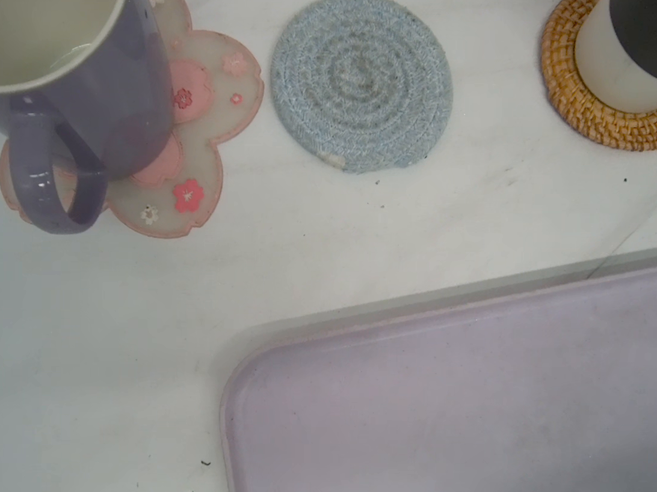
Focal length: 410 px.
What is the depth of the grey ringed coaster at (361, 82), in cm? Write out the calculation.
Real size ≈ 10.8 cm
Opposite edges: (270, 93), (450, 70)
Size in the image = √((450 - 270)² + (93 - 70)²) = 181 px
Distance from the camera = focal length × real size / size in the image = 410 × 10.8 / 181 = 24.5 cm
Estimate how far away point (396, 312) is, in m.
0.225
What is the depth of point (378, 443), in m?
0.211
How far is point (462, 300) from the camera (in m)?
0.228
